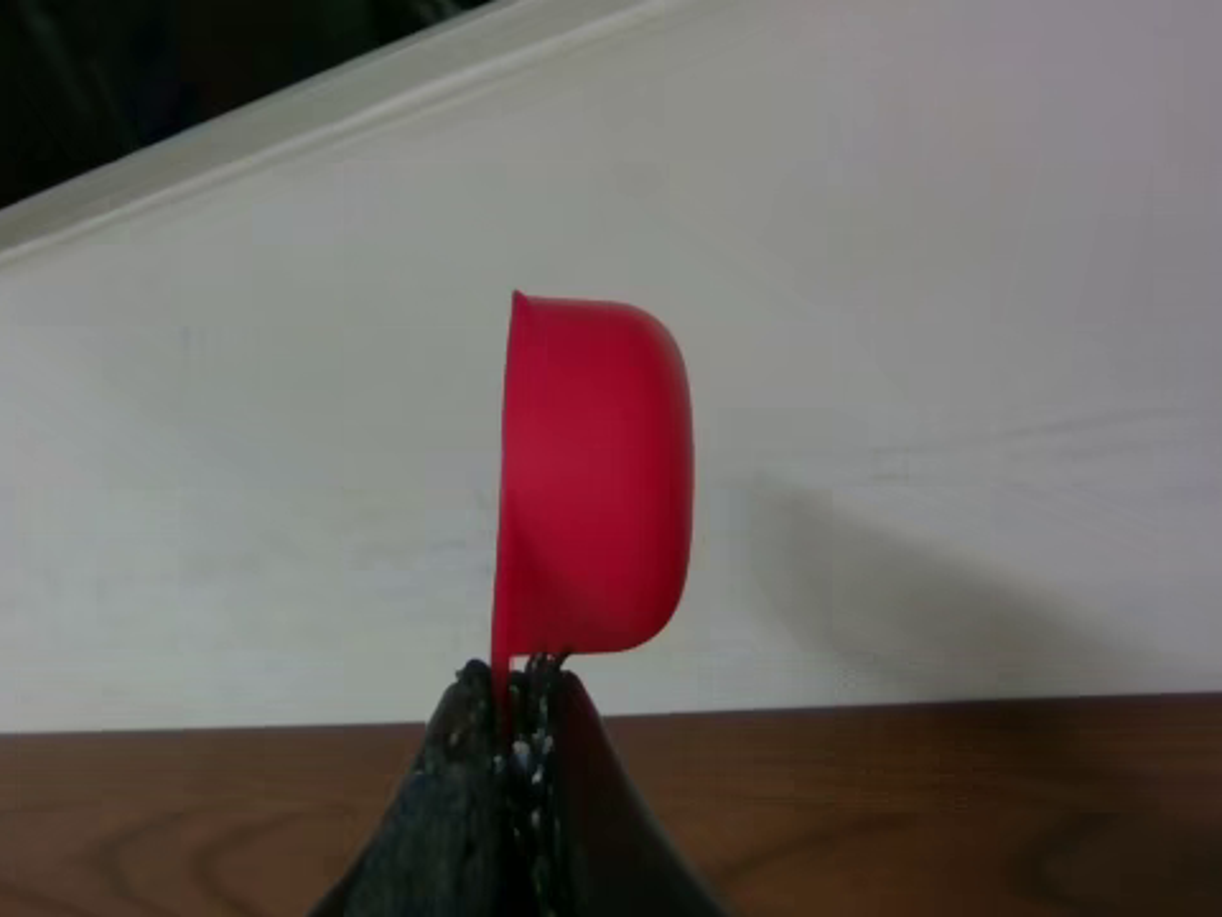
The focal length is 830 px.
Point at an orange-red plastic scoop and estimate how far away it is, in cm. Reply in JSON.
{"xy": [594, 536], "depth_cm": 9.3}
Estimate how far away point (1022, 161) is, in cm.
29.5
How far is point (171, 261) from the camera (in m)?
0.40
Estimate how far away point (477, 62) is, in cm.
31.4
